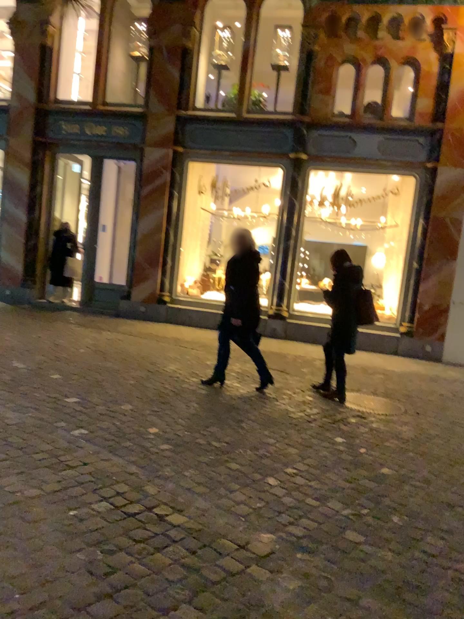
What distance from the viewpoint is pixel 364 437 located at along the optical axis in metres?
3.90

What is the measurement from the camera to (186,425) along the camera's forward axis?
3824 mm

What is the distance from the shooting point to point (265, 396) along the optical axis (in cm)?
474

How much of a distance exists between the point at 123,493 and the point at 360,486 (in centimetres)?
139

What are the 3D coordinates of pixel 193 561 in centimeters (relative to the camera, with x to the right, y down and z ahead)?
(-16, 109, 216)

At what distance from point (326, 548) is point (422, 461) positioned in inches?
57.4

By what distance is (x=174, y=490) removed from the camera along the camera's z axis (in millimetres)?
2777

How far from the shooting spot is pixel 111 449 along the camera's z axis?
10.6ft

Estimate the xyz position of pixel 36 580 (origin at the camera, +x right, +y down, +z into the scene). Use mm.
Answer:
(-727, 1035, 1915)

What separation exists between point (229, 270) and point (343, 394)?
1.62 metres

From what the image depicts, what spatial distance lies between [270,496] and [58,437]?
144 centimetres

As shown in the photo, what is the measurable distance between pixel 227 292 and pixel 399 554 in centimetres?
284

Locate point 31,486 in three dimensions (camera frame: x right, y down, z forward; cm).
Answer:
(-102, 94, 263)

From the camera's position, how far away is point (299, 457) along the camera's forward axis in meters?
3.41

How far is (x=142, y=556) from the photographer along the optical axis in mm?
2141

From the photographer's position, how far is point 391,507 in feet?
9.27

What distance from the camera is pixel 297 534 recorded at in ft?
8.10
